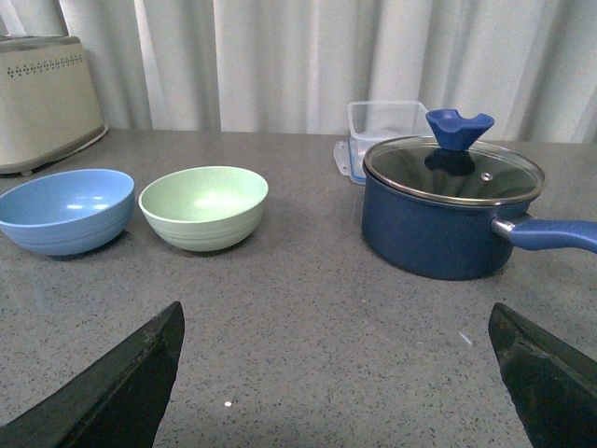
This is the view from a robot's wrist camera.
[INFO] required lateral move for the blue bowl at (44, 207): left
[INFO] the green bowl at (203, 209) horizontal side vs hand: left
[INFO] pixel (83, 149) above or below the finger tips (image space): above
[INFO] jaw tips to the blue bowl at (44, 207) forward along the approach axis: 29.8 centimeters
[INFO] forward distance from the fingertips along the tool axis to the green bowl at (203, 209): 32.5 centimeters
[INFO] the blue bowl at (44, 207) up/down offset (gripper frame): 12.0 centimeters down
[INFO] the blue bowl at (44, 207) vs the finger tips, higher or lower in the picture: higher
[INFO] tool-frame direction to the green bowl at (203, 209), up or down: down
